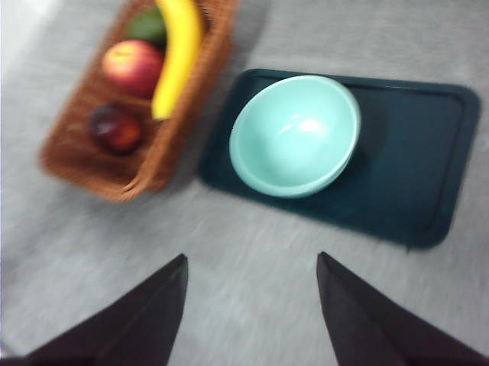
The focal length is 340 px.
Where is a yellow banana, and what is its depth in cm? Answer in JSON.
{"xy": [177, 52], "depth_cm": 42.2}
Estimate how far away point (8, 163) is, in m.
0.57
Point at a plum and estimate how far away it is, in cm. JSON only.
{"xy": [116, 128], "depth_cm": 41.3}
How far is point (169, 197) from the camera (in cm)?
41.9
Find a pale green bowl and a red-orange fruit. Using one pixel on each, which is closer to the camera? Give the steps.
Pale green bowl: pixel (296, 135), depth ~ 37.9 cm
Red-orange fruit: pixel (133, 66), depth ~ 43.2 cm
Depths: 37.9 < 43.2
Closer to the camera: pale green bowl
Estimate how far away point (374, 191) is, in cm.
32.7
